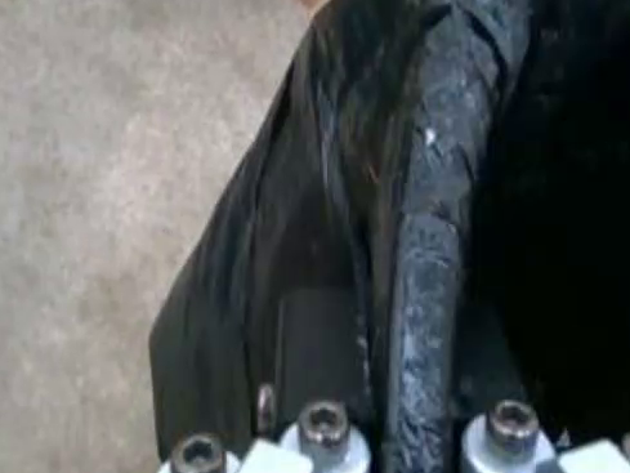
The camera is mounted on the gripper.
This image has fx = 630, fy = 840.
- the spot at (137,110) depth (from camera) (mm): 643
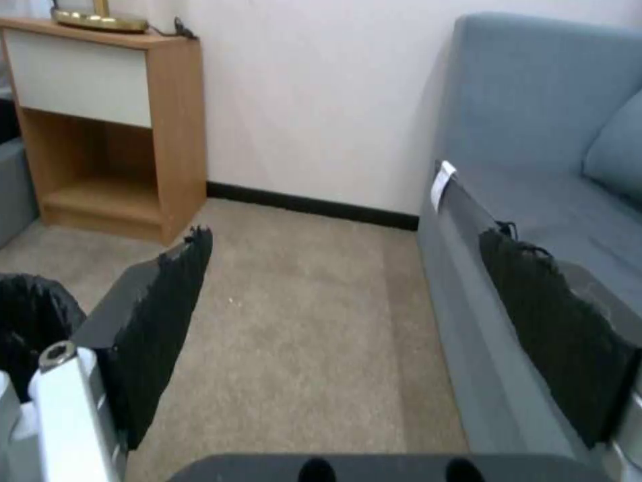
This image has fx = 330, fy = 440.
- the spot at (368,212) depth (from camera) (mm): 1263
